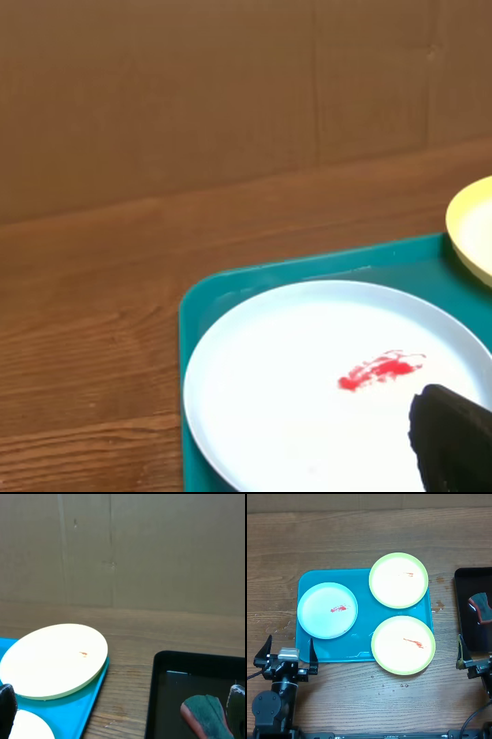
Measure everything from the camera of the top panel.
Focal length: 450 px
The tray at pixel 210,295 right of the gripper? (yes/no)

yes

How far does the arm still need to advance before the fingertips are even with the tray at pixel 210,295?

about 0.256 metres

